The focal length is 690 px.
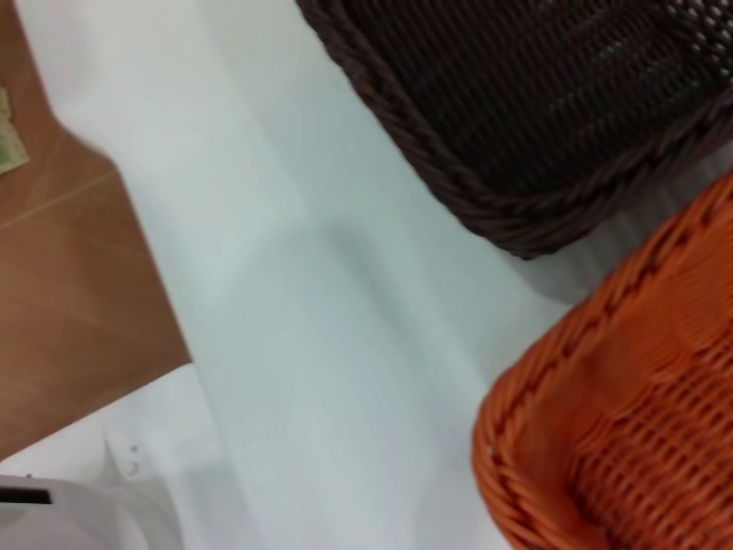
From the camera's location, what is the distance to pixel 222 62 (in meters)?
0.40

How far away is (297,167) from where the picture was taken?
0.37m

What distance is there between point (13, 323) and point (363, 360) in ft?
3.45

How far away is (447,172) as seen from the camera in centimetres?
24.9

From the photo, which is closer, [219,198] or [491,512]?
[491,512]

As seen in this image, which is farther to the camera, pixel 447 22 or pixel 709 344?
pixel 447 22

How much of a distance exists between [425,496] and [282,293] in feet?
0.40

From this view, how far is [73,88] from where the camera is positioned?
0.41m

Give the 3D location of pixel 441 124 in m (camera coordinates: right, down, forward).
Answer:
(0.035, -0.080, 0.366)

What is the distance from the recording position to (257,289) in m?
0.35

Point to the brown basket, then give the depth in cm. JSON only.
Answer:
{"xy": [538, 93], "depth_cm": 36.3}

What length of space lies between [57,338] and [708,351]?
1.10 meters

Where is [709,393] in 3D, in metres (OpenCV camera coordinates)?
(0.137, 0.048, 0.287)

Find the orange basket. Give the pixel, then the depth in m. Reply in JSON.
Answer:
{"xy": [641, 435], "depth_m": 0.287}

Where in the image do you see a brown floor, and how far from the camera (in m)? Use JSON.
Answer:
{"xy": [69, 288], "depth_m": 1.198}

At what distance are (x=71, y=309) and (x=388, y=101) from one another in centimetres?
106.3

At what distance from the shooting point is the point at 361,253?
13.85 inches

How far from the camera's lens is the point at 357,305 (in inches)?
13.52

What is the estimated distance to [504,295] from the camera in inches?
13.11

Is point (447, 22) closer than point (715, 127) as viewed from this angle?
No
